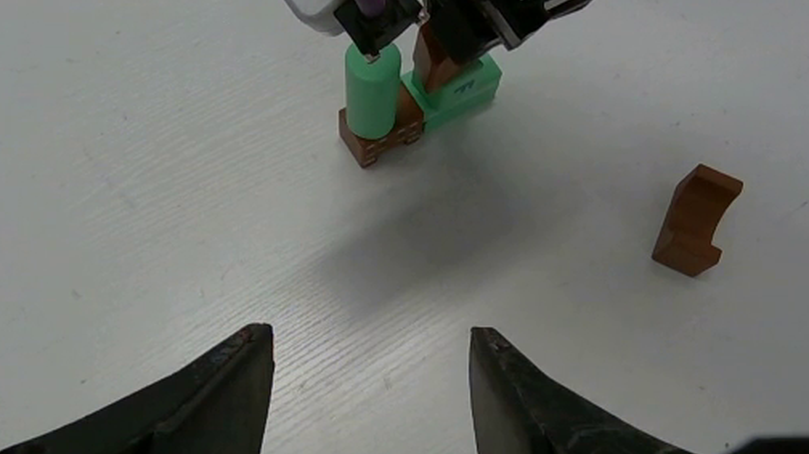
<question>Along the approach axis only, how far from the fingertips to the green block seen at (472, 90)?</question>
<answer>9.9 inches ahead.</answer>
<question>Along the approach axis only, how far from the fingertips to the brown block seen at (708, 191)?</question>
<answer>7.9 inches ahead.</answer>
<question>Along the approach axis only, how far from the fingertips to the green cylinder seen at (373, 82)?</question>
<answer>7.8 inches ahead.</answer>
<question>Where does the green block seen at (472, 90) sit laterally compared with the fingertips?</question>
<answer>From here, 2.1 inches to the right.</answer>
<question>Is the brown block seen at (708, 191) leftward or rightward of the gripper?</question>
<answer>Right, no doubt.</answer>
